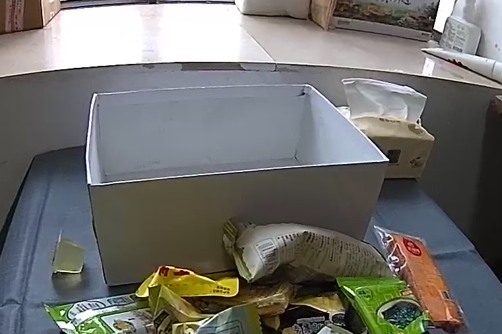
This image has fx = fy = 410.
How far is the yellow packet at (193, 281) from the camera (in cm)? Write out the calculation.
Physical span: about 7.1 cm
Edge pixels: (144, 281), (238, 281)
Apparent span = 238 - 144 = 94 px
Distance from the camera = focal length * physical span / apparent span = 410 * 7.1 / 94 = 31.0 cm
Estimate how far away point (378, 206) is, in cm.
53.0
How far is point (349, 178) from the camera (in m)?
0.39
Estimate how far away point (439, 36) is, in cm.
96.3
